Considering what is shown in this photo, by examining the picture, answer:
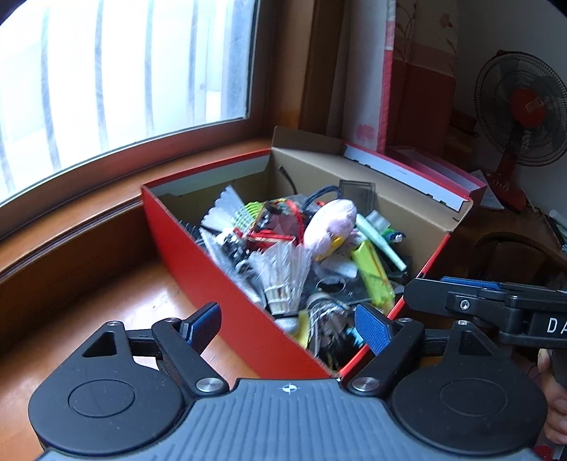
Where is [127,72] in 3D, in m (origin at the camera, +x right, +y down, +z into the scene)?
(-0.332, -0.352, 0.383)

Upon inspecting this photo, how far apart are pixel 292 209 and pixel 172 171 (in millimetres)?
239

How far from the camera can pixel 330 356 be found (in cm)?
19.9

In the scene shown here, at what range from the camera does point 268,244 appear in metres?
0.258

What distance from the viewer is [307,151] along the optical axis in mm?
498

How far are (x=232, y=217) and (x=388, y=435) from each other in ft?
0.909

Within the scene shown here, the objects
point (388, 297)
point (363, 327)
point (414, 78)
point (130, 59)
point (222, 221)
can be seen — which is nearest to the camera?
point (363, 327)

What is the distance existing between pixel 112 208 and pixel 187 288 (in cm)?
15.7

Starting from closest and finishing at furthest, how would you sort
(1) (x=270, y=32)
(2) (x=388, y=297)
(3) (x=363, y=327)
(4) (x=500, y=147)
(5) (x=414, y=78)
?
(3) (x=363, y=327), (2) (x=388, y=297), (1) (x=270, y=32), (5) (x=414, y=78), (4) (x=500, y=147)

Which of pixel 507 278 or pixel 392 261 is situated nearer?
pixel 392 261

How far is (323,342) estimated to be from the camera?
7.96 inches

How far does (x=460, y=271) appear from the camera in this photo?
0.422m

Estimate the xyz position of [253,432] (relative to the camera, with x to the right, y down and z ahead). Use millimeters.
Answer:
(-7, 39, 44)

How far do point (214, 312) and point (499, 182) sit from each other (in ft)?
3.615

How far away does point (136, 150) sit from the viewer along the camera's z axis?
14.82 inches

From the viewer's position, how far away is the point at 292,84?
1.630ft

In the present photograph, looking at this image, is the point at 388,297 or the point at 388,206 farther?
the point at 388,206

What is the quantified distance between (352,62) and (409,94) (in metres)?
0.234

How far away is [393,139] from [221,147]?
0.513 meters

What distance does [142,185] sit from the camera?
302 millimetres

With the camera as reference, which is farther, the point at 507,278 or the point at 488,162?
the point at 488,162

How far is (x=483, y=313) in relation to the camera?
109 mm

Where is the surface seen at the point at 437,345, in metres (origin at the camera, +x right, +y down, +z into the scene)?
(0.057, 0.039, 0.086)
